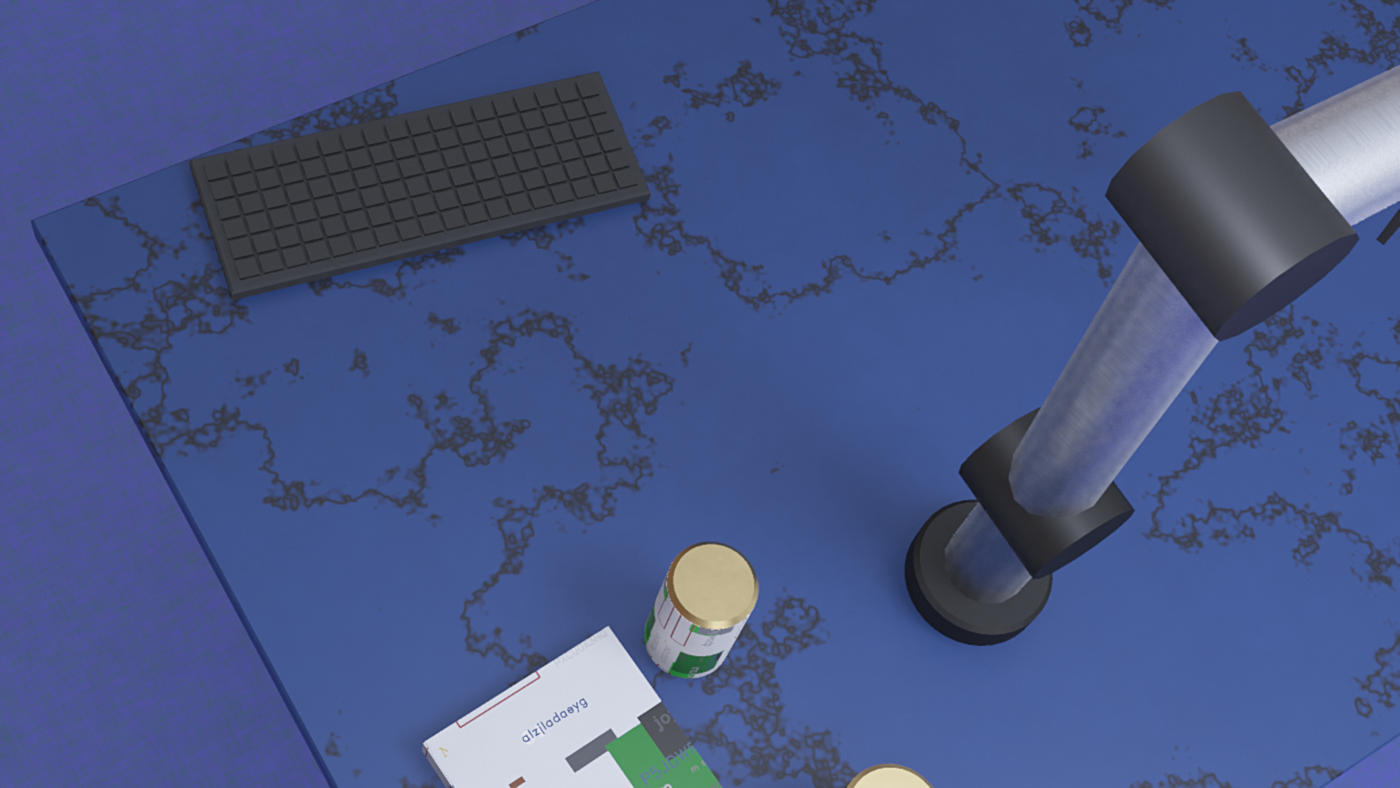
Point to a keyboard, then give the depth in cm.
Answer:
(415, 183), 155.3 cm

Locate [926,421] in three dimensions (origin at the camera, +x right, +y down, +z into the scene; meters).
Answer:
(0.187, 0.023, 1.554)

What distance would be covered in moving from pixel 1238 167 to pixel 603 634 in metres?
0.657

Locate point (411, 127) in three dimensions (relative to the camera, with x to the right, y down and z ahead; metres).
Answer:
(-0.242, -0.224, 1.576)

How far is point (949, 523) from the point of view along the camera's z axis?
4.844 ft

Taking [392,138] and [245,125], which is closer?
[392,138]

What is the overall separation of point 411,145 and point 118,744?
0.830 m

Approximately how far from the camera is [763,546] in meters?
1.479

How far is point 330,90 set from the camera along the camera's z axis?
2430 mm

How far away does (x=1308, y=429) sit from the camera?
1.614 meters

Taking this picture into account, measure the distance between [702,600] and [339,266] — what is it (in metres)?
0.428

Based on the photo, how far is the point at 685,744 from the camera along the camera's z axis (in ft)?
4.510

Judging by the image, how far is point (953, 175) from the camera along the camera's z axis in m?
1.670

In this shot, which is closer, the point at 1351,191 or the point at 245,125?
the point at 1351,191

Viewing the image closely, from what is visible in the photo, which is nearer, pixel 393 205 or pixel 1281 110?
pixel 393 205

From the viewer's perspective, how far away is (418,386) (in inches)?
58.67

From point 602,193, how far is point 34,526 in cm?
90.5

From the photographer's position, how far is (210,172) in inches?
60.03
